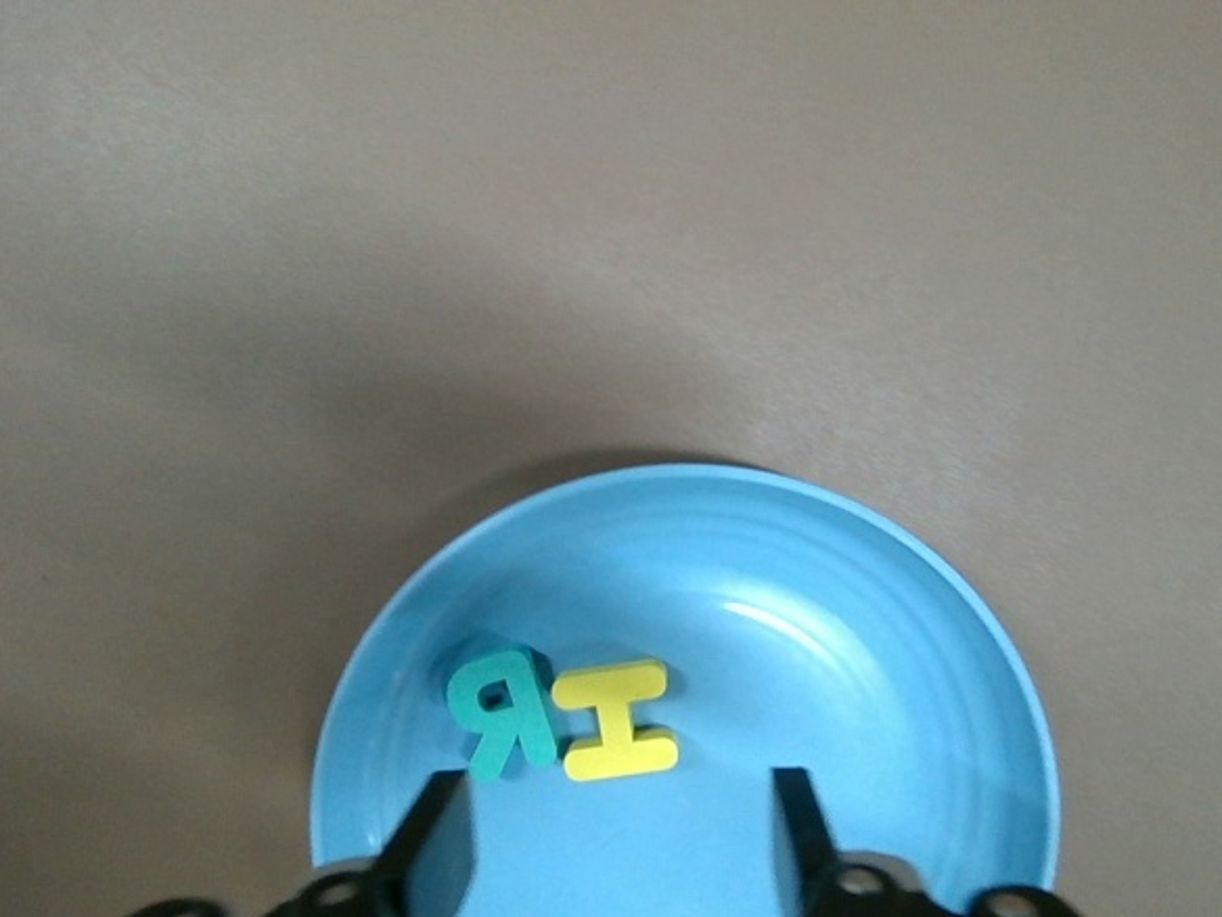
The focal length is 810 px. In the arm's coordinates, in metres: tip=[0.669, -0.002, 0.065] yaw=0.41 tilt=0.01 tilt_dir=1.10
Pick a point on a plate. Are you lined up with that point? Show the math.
Plate: pixel (838, 629)
Going straight down, the gripper lands at: (631, 700)
Gap right in the picture ≈ 0.058 m
Gap up in the picture ≈ 0.017 m
Picture right, in the arm's axes = (cos(yaw), sin(yaw)) = (cos(0.41), sin(0.41)) = (0.917, 0.399)
Picture up, in the arm's axes = (-sin(yaw), cos(yaw)) = (-0.399, 0.917)
Move = gap right · picture right + gap up · picture up = 0.058 · (0.917, 0.399) + 0.017 · (-0.399, 0.917) = (0.046, 0.039) m
Target = tip + move = (0.669, -0.002) + (0.046, 0.039) = (0.715, 0.037) m
Distance to move = √(0.046² + 0.039²) = 0.060 m
Lined up (within 0.02 m)? 0.060 ≥ 0.02, so no
